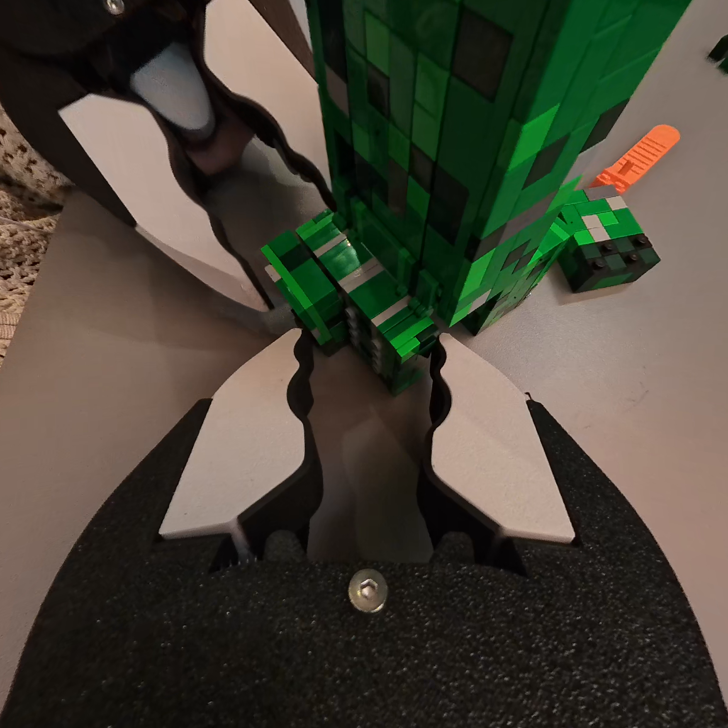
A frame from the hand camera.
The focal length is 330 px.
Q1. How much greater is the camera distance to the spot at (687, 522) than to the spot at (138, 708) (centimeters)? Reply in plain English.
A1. The spot at (687, 522) is more remote from the camera than the spot at (138, 708) by 8.7cm.

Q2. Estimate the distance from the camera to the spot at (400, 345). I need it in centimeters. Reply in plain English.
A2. The spot at (400, 345) has a depth from the camera of 10.8cm.

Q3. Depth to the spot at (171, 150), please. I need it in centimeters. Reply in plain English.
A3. The estimated depth of the spot at (171, 150) from the camera is 12.2cm.

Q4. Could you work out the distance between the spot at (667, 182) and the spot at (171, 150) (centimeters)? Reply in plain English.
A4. From the spot at (667, 182) to the spot at (171, 150) it is 24.9cm.

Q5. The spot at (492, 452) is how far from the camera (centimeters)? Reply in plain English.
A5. The spot at (492, 452) sits 7.6cm from the camera.

